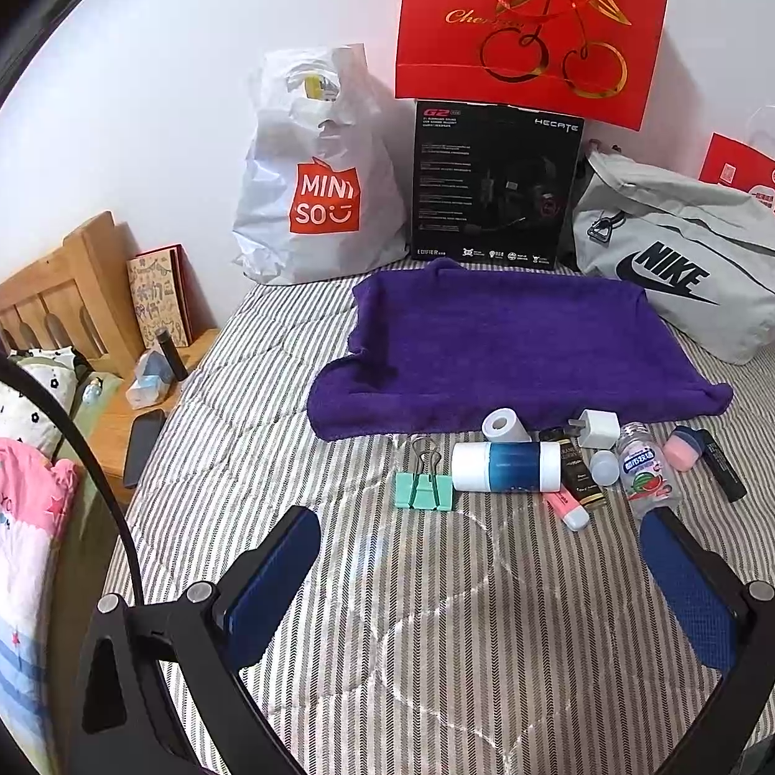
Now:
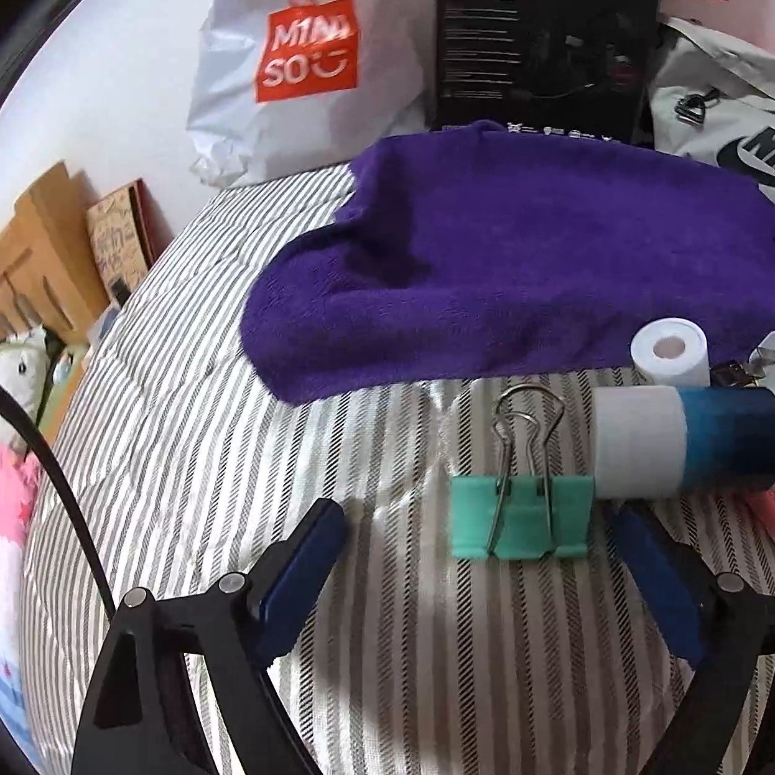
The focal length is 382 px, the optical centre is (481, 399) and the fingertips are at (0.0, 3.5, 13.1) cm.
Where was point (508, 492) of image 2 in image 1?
[418, 479]
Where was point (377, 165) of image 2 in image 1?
[370, 305]
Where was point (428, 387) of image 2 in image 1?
[391, 437]
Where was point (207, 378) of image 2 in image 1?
[276, 423]
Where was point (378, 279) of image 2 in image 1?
[369, 384]
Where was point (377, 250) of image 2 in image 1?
[369, 366]
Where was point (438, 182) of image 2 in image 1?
[408, 310]
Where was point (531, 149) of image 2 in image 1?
[470, 283]
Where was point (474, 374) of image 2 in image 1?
[412, 432]
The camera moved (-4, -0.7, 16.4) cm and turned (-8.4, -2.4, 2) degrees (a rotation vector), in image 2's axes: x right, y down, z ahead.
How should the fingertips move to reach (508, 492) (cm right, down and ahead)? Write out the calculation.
Match in image 1: (418, 479)
Lens distortion: small
Corrected for the turn = (418, 479) rotated by (8.4, 2.4, -2) degrees = (437, 423)
Shift in x = 437 - 508 = -71 px
Pixels from centre = 437 - 481 = -44 px
Depth = (focal length * move right - pixels from centre * move ahead) / shift = (382 * (-4) - (-44) * 16.4) / (-71) = (-1528 - (-721.6)) / (-71) = -806.4 / (-71) = 11.4 cm
Right of the camera = (x - centre x) * depth / focal length = (508 - 481) * 11.4 / 382 = 0.8 cm
Down from the camera = (y - centre y) * depth / focal length = (492 - 399) * 11.4 / 382 = 2.8 cm
From the fingertips = (right, down, depth) - fingertips = (0.8, 2.8, 11.4) - (0.0, 3.5, 13.1) = (0.8, -0.7, -1.7) cm
Between the fingers? maybe
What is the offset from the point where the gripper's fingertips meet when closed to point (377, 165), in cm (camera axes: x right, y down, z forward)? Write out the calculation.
Match in image 1: (370, 305)
Lens distortion: too large to triangulate
Depth by eye ~ 20.2 cm
Right of the camera ~ -6.5 cm
Down from the camera ~ -14.8 cm
From the fingertips = (right, down, depth) - fingertips = (-6.5, -14.8, 20.2) - (0.0, 3.5, 13.1) = (-6.5, -18.3, 7.1) cm
Between the fingers? no
